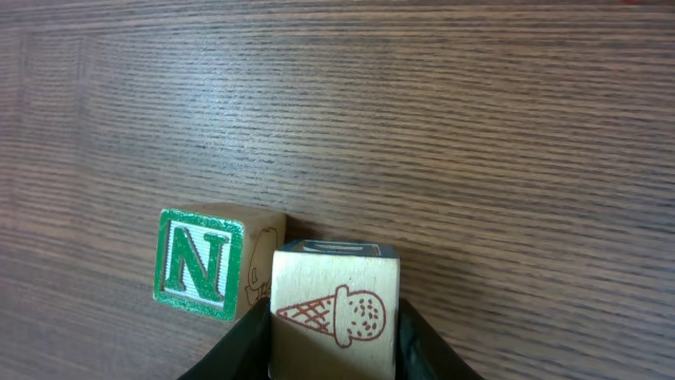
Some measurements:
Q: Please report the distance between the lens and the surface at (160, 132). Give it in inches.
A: Depth: 5.6 in.
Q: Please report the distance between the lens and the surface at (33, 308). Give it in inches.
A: Depth: 6.4 in.
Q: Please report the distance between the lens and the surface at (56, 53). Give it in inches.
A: Depth: 6.2 in.
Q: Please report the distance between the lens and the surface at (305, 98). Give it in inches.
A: Depth: 4.9 in.
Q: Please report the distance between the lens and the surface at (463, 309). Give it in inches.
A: Depth: 4.3 in.
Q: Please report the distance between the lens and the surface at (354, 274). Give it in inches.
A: Depth: 3.2 in.
